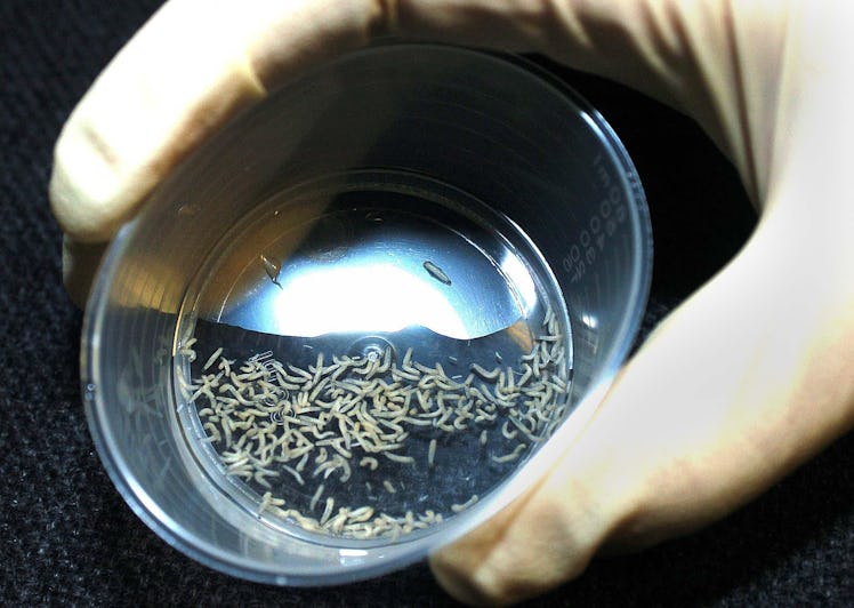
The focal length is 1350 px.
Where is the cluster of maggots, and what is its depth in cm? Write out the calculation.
Pixel: (368, 422)
Opposite edges: (207, 439), (566, 398)
Size in pixels = √((566 - 207)² + (439 - 398)²) = 361 px
True size ≈ 4.4 cm
Distance = focal length · true size / size in pixels = 1350 · 4.4 / 361 = 16.5 cm
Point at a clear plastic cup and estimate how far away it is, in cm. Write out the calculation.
Pixel: (365, 314)
Opposite edges: (128, 502), (603, 122)
Size in pixels = √((603 - 128)² + (502 - 122)²) = 608 px
True size ≈ 7.3 cm
Distance = focal length · true size / size in pixels = 1350 · 7.3 / 608 = 16.2 cm
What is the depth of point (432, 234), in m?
0.171
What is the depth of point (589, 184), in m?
0.154
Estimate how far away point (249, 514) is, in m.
0.159
